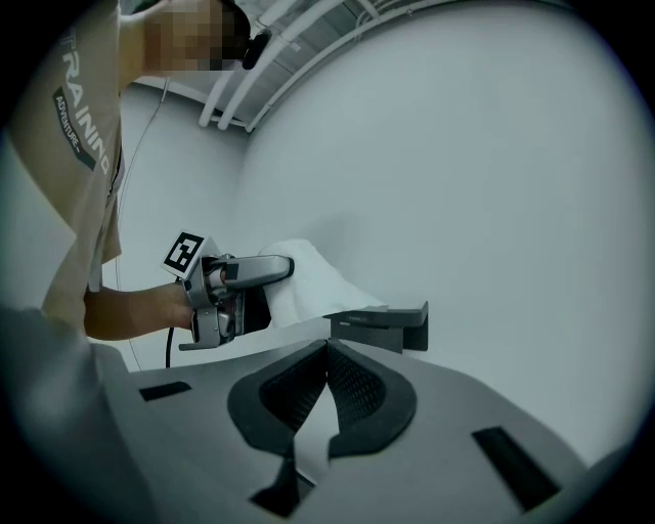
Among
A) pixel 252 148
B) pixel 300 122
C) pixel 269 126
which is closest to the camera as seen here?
pixel 300 122

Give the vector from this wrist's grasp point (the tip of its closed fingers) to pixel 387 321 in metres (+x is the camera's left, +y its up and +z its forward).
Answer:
(-0.090, -0.033, 0.096)

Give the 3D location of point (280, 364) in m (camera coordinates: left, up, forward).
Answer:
(0.024, -0.053, 0.068)

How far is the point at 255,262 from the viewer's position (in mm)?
157

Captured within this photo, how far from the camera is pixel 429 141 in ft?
0.849

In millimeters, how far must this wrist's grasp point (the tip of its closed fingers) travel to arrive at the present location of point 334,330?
171

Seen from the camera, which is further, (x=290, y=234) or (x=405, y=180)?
(x=290, y=234)

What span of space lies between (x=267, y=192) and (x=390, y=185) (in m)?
0.601

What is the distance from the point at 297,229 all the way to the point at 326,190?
162 millimetres

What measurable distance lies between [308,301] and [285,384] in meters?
0.092

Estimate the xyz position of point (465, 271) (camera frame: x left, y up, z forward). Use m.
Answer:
(-0.234, -0.019, 0.215)

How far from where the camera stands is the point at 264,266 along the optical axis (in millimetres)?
158

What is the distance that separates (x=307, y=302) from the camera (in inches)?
5.92

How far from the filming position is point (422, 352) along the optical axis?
24.1cm

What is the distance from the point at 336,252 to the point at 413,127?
1.241ft

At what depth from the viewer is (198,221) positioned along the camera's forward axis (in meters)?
0.850

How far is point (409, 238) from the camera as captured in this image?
0.285 metres

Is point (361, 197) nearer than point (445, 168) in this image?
No

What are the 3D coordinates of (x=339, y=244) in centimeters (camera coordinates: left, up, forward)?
(-2.7, 4.3, 39.5)

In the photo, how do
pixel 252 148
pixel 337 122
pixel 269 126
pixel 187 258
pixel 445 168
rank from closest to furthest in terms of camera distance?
pixel 187 258, pixel 445 168, pixel 337 122, pixel 269 126, pixel 252 148

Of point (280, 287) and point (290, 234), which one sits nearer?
point (280, 287)

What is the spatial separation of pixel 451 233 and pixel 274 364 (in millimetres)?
317

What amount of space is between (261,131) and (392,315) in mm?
1515

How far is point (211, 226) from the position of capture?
91.6 centimetres

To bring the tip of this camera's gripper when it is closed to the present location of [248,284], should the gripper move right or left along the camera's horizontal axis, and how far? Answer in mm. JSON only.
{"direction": "left", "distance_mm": 81}

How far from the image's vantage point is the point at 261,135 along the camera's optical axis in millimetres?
954

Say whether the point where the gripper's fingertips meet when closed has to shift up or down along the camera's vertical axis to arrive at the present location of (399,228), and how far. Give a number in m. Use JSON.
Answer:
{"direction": "up", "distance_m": 0.119}
